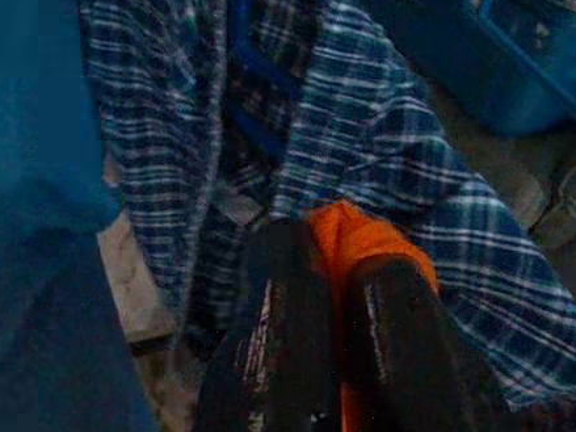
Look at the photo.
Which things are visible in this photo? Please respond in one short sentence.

A checked garment, an orange item between two dark gripper fingers, and some blue objects are visible.

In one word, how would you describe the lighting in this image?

Dim

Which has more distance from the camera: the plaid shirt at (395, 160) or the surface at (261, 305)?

the plaid shirt at (395, 160)

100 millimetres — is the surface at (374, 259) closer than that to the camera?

yes

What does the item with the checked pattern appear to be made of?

Woven fabric

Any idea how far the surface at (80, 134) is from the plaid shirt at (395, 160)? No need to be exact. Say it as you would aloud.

one hundred fifty-six millimetres

